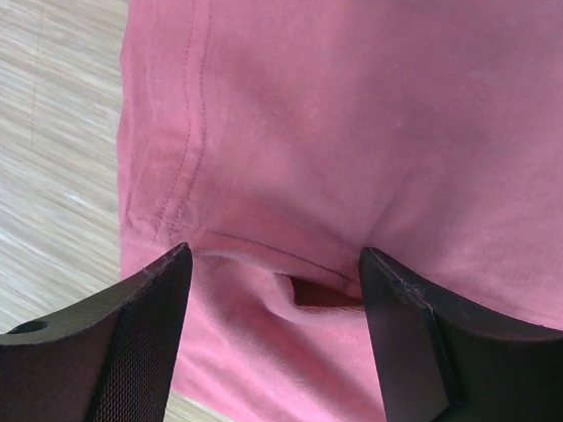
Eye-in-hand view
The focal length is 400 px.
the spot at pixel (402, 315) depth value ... 4.0 inches
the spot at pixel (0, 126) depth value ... 7.8 inches
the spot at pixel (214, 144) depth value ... 5.8 inches
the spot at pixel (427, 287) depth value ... 4.1 inches
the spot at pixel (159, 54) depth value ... 5.6 inches
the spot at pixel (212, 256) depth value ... 6.3 inches
